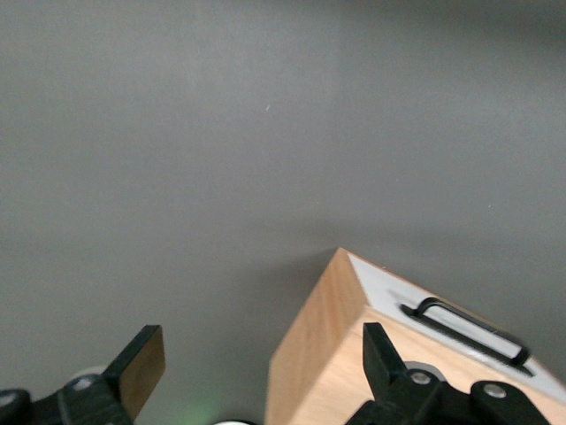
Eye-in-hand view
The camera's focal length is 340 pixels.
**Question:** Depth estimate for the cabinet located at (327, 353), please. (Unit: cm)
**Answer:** about 41.1 centimeters

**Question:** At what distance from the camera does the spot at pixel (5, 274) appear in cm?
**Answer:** about 60.4 centimeters

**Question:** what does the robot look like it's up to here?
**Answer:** probably opening or closing a drawer

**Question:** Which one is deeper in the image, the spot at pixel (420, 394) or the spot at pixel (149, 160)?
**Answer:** the spot at pixel (149, 160)

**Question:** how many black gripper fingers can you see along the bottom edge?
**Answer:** there are two of them.

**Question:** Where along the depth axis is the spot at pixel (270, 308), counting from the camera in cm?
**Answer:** about 61.4 centimeters

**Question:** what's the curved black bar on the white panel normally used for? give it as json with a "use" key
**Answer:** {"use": "gripping to pull something open or push it shut"}

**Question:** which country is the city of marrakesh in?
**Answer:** morocco

